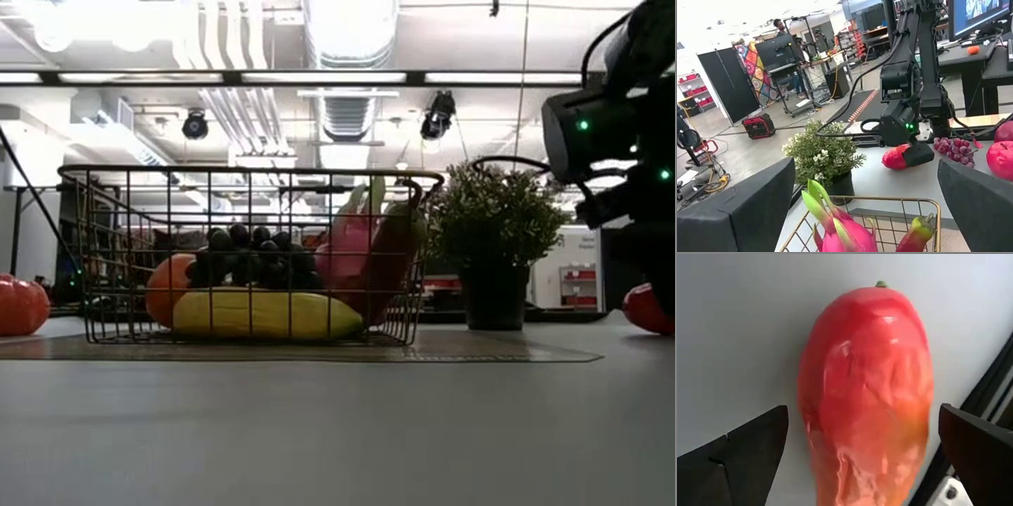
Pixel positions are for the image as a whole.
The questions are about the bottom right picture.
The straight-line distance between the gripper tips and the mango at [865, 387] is 3.0 cm.
